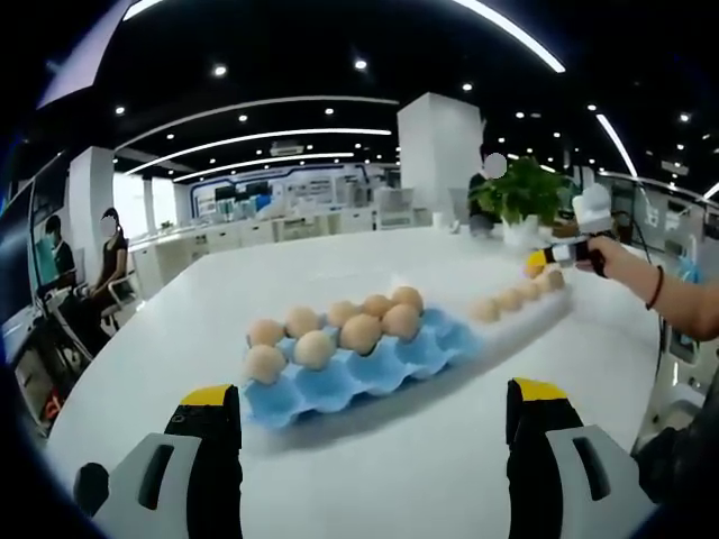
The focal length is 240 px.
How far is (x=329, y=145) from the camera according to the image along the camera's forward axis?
574.3 centimetres

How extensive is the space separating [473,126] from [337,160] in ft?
12.625

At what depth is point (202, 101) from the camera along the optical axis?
2289 mm

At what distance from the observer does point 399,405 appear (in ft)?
0.638

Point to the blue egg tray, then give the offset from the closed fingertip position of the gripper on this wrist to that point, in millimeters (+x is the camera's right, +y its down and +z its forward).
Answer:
(337,381), offset (-24, 42, 68)

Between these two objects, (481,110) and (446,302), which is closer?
(446,302)

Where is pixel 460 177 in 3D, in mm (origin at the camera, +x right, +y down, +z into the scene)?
(1427, -1504, 3321)

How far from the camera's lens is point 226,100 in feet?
8.350

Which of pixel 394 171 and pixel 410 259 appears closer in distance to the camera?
pixel 410 259

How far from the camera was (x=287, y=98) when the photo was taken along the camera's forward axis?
3.004 metres

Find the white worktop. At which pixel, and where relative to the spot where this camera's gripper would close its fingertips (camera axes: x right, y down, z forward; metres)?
[394,472], offset (0.022, 0.093, 0.004)

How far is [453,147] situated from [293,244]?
328.8 cm

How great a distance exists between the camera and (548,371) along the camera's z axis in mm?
198

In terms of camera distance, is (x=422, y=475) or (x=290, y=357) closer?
(x=422, y=475)

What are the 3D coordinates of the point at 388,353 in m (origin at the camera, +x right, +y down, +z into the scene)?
(0.019, 0.074, 0.217)

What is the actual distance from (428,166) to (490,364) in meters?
3.603

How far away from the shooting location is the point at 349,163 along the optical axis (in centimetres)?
598.5

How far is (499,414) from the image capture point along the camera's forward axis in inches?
6.44

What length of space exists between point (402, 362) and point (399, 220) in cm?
293.7
